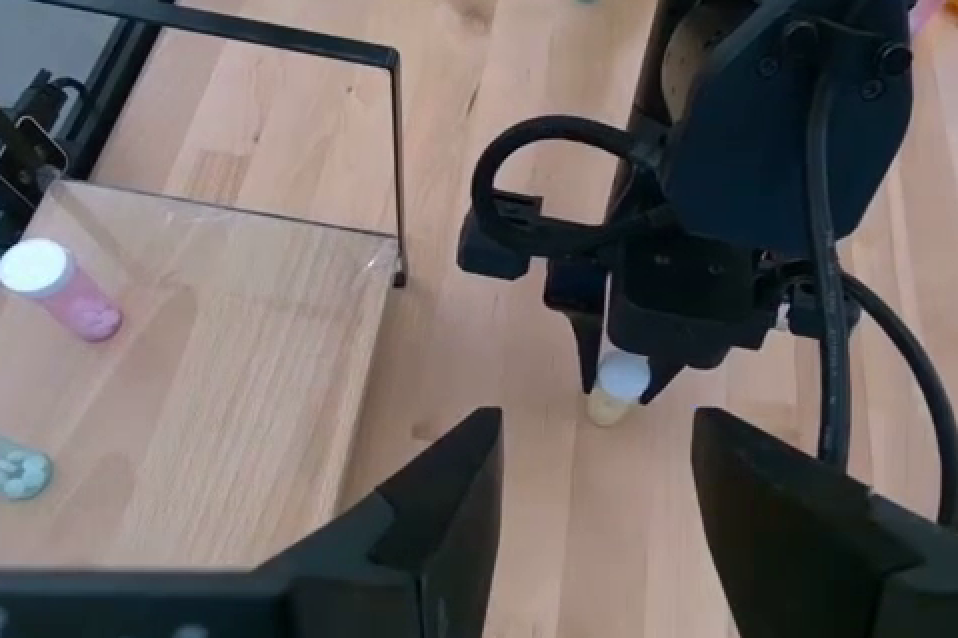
- the pink bottle near column 39, row 273 sideways correction: Left: 8.6 inches.
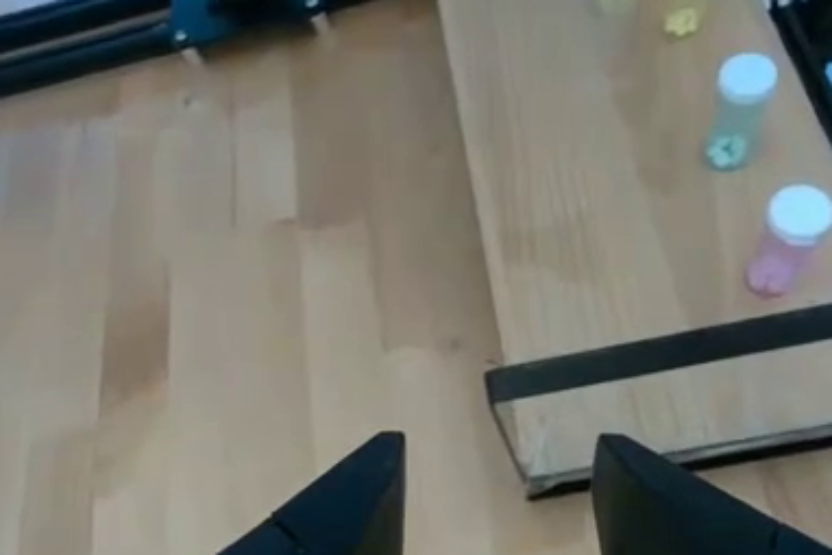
- the tiny bottle near column 680, row 25 sideways correction: Right: 5.4 inches.
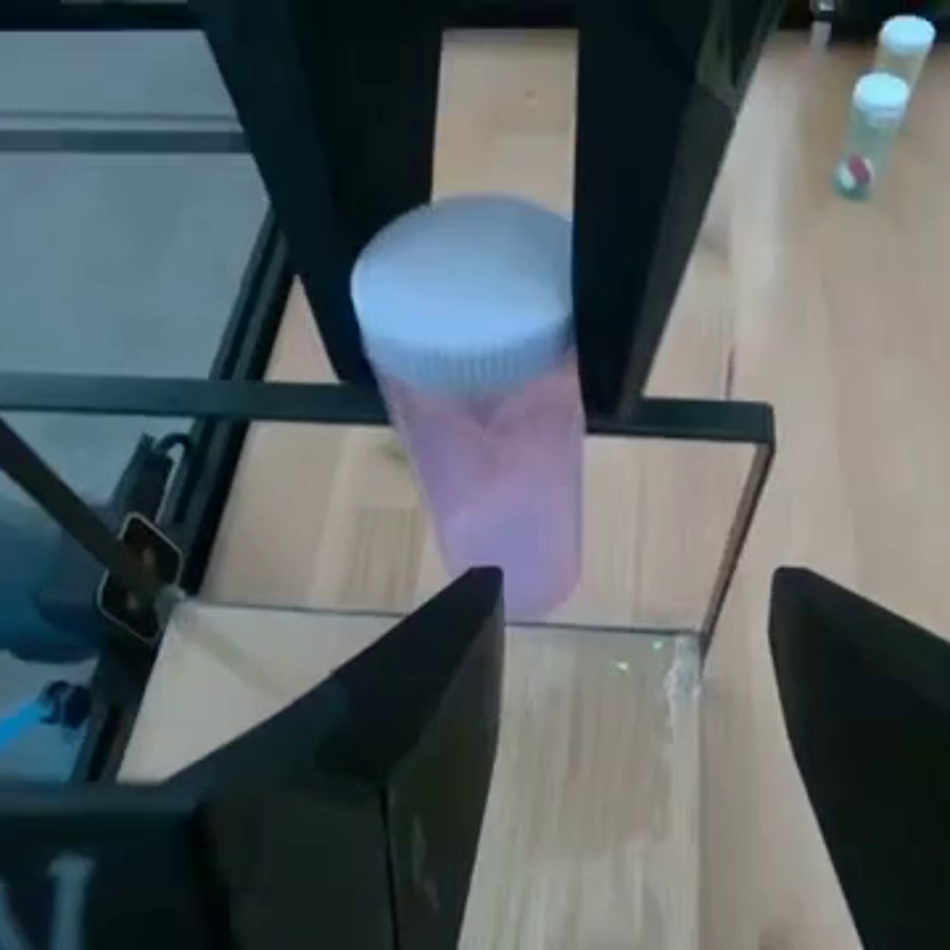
- the pink bottle near column 465, row 267 sideways correction: Left: 0.8 inches.
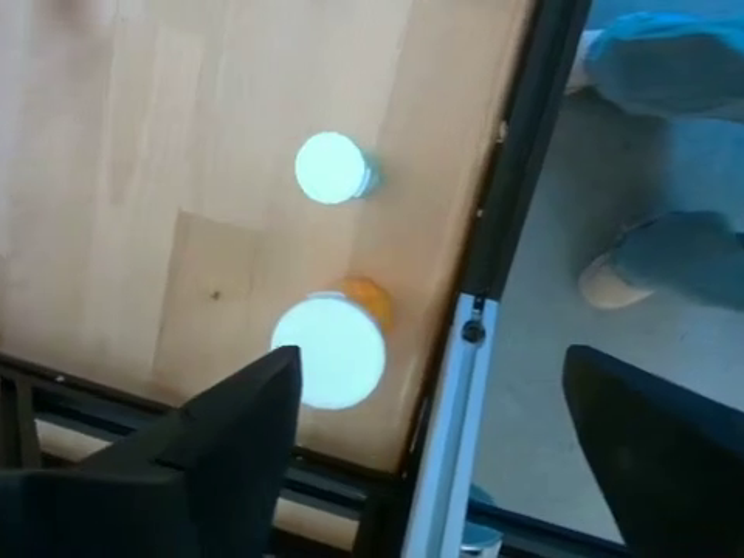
- the white cap near column 327, row 326 sideways correction: Left: 1.2 inches.
